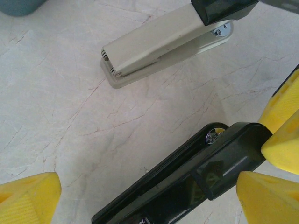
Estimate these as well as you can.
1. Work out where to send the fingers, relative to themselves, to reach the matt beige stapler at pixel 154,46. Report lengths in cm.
Shift 0.5cm to the right, 5.6cm up and 8.4cm forward.
